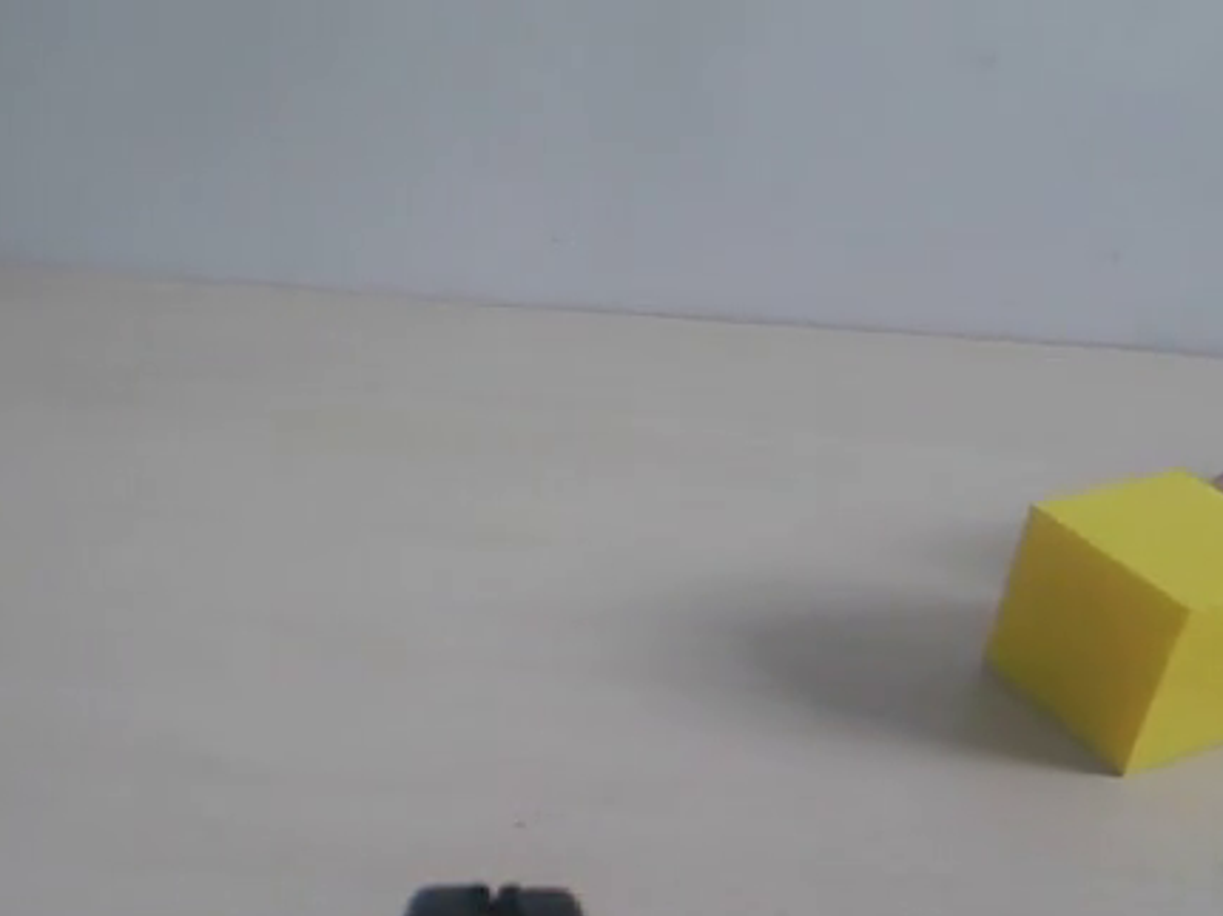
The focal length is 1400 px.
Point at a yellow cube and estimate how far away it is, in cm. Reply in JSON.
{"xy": [1159, 615], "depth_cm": 37.7}
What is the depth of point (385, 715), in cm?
41.0
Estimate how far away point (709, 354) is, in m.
0.630
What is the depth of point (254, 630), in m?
0.441
